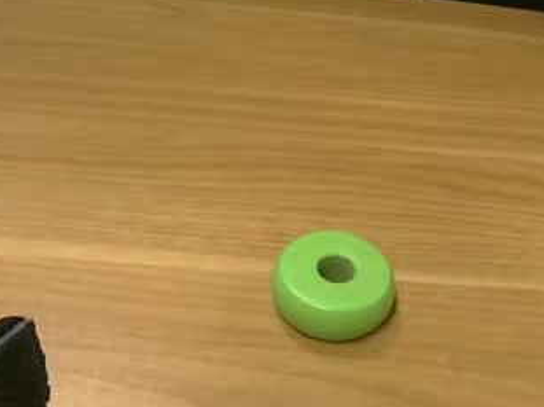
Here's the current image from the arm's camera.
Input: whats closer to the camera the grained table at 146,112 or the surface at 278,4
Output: The grained table at 146,112.
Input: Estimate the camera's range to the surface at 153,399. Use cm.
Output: Approximately 26.5cm.
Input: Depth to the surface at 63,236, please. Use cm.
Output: Approximately 32.7cm.
